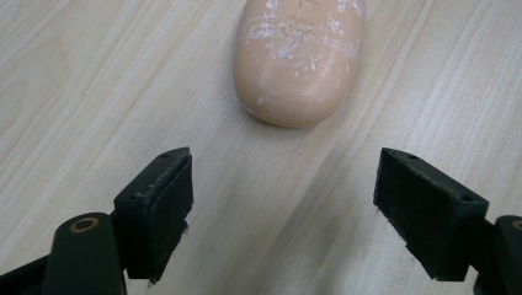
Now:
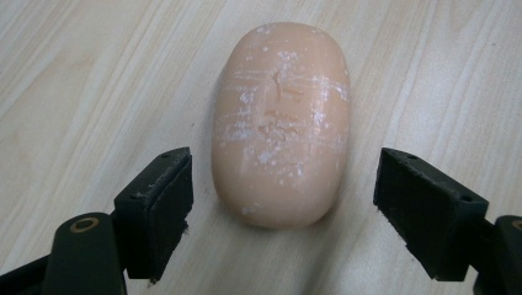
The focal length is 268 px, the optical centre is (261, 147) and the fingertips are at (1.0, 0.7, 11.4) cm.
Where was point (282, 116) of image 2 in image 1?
[302, 20]
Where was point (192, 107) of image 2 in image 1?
[218, 28]
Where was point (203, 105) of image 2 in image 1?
[229, 26]
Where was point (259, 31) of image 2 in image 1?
out of view
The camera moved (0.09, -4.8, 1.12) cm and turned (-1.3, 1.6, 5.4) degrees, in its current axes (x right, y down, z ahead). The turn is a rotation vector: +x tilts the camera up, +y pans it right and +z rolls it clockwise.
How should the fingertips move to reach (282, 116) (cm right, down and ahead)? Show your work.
In image 1: (302, 20)
Lens distortion: small
With the camera's turn undone = (302, 20) rotated by (1.3, -1.6, -5.4) degrees = (282, 10)
Parallax in y = 10 - 116 = -106 px
Pixels from centre = 10 - 147 = -137 px
Depth = (focal length * move down - pixels from centre * move ahead) / parallax = (268 * (-4.8) - (-137) * 1.12) / (-106) = (-1286.4 - (-153.44)) / (-106) = -1132.96 / (-106) = 10.7 cm
Right of the camera = (x - centre x) * depth / focal length = (282 - 261) * 10.7 / 268 = 0.8 cm
Down from the camera = (y - centre y) * depth / focal length = (116 - 147) * 10.7 / 268 = -1.2 cm
Offset = (right, down, depth) - fingertips = (0.8, -1.2, 10.7) - (1.0, 0.7, 11.4) = (-0.2, -1.9, -0.7) cm
Between the fingers? no
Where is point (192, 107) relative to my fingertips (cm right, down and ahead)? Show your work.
In image 1: (218, 28)
Lens distortion: small
With the camera's turn undone = (218, 28) rotated by (1.3, -1.6, -5.4) degrees = (198, 25)
Parallax in y = 25 - 107 = -82 px
Pixels from centre = 25 - 147 = -122 px
Depth = (focal length * move down - pixels from centre * move ahead) / parallax = (268 * (-4.8) - (-122) * 1.12) / (-82) = (-1286.4 - (-136.64)) / (-82) = -1149.76 / (-82) = 14.0 cm
Right of the camera = (x - centre x) * depth / focal length = (192 - 261) * 14.0 / 268 = -3.6 cm
Down from the camera = (y - centre y) * depth / focal length = (107 - 147) * 14.0 / 268 = -2.1 cm
Offset = (right, down, depth) - fingertips = (-3.6, -2.1, 14.0) - (1.0, 0.7, 11.4) = (-4.6, -2.8, 2.6) cm
Between the fingers? no
